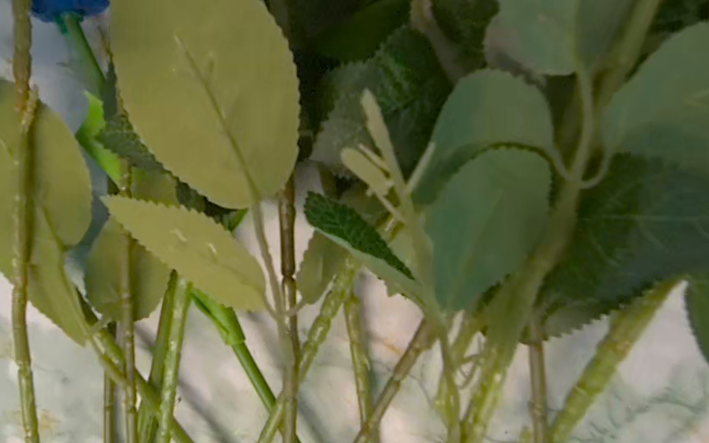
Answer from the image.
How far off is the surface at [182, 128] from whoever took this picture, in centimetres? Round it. 15 cm
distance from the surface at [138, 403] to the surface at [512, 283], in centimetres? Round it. 15 cm
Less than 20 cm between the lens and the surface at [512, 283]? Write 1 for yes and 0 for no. 1
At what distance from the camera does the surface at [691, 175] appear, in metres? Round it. 0.12 m
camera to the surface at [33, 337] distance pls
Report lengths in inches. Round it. 9 in
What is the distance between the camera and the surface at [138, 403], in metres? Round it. 0.21 m
